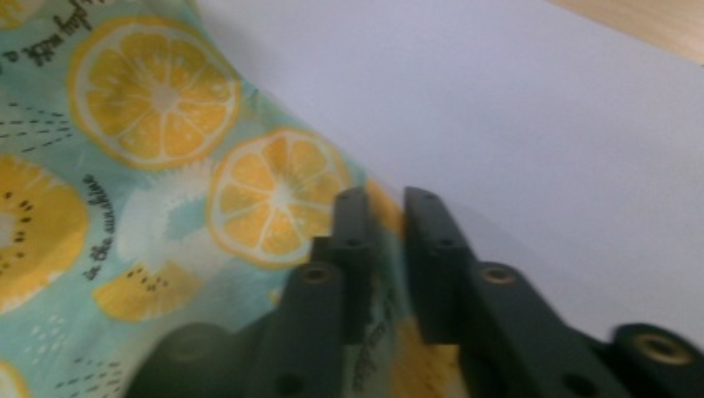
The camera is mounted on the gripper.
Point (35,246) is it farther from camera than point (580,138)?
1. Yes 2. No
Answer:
2
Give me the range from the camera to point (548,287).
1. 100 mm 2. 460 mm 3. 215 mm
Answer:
1
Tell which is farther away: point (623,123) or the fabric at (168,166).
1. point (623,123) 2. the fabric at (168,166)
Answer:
1
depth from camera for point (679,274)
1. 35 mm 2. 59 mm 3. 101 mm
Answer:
3
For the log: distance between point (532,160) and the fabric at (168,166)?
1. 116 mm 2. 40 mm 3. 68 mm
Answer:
1
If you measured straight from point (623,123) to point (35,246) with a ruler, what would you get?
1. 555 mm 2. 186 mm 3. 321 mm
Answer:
2
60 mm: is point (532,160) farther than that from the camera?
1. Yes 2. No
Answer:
1
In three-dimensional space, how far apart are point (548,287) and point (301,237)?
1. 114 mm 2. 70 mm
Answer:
2
